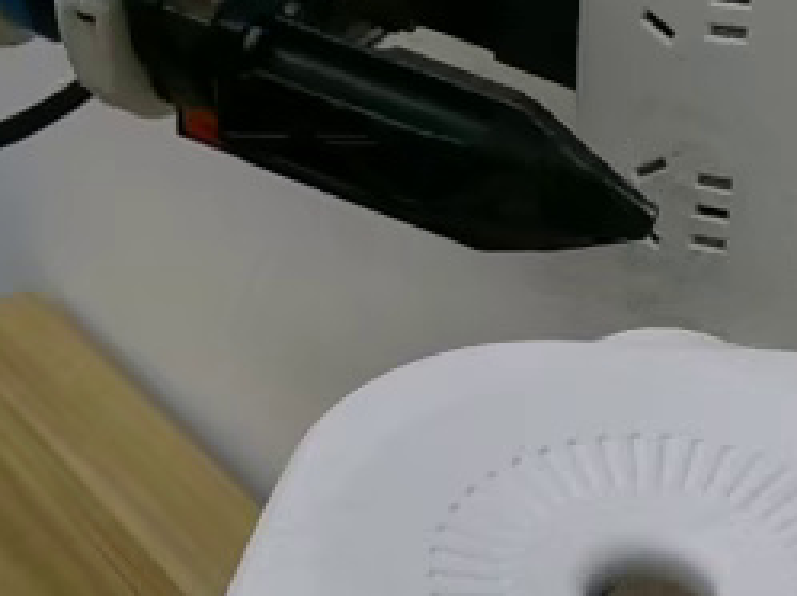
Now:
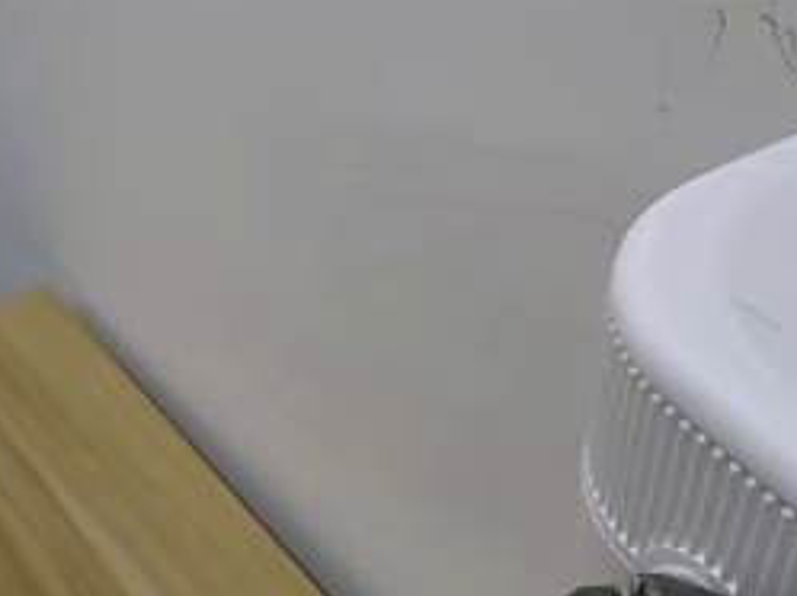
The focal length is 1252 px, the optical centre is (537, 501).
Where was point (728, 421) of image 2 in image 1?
moved
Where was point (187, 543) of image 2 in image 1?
[158, 475]
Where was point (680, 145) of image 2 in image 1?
hidden
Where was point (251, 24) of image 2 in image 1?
hidden
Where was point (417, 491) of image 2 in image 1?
hidden
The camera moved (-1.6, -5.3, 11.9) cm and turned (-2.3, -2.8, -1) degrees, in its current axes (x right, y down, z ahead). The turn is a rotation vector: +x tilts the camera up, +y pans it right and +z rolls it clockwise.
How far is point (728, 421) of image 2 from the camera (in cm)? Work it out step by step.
Match in image 1: it moved, so can't triangulate
Estimated depth ≈ 9.2 cm
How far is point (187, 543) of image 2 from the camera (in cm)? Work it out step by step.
Match in image 1: (158, 475)
Lens distortion: small
Corrected for the turn = (158, 475) rotated by (2.3, 2.8, 1) degrees = (224, 419)
Shift in y = 419 - 543 = -124 px
Pixels from centre = 419 - 501 = -82 px
Depth = (focal length · move down - pixels from centre · move ahead) / shift = (1252 · (-5.3) - (-82) · 11.9) / (-124) = (-6635.6 - (-975.8)) / (-124) = -5659.8 / (-124) = 45.6 cm
